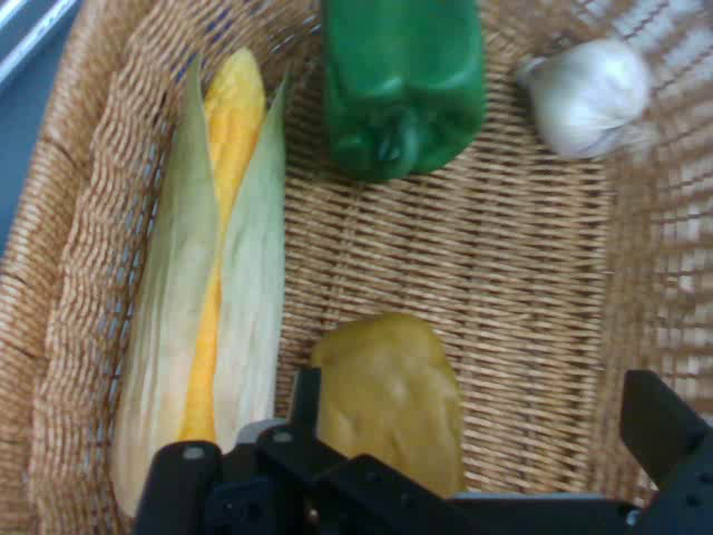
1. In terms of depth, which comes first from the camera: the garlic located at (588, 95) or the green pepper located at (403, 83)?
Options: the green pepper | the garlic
the green pepper
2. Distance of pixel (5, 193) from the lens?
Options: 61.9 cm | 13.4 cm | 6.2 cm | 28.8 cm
28.8 cm
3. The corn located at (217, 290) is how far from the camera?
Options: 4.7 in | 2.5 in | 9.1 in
9.1 in
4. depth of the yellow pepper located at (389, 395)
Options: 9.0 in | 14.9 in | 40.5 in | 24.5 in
9.0 in
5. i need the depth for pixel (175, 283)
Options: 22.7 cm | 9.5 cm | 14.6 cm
22.7 cm
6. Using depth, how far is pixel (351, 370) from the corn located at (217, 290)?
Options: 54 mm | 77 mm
54 mm
